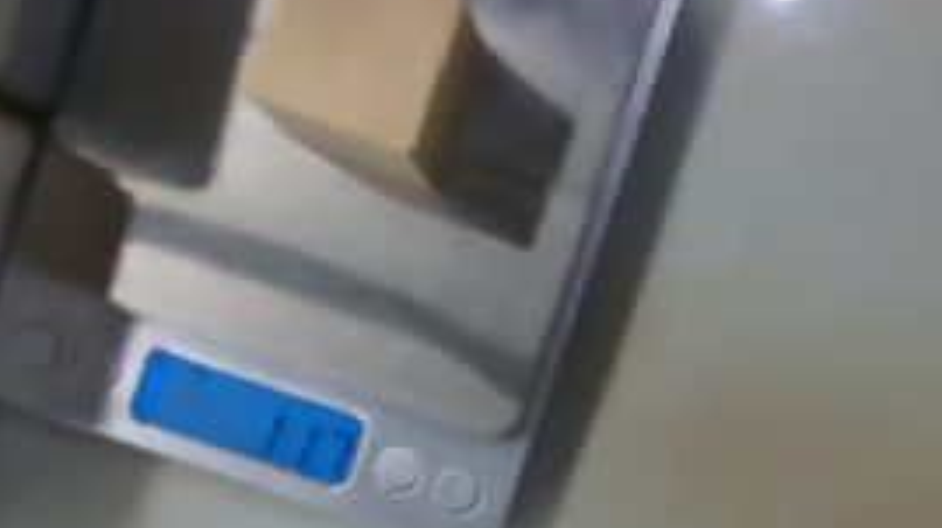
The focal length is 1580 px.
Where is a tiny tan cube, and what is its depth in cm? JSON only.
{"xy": [365, 57], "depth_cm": 26.7}
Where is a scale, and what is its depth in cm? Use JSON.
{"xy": [309, 347], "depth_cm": 30.3}
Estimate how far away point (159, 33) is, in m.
0.301
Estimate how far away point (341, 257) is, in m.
0.303
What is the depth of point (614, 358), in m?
0.317
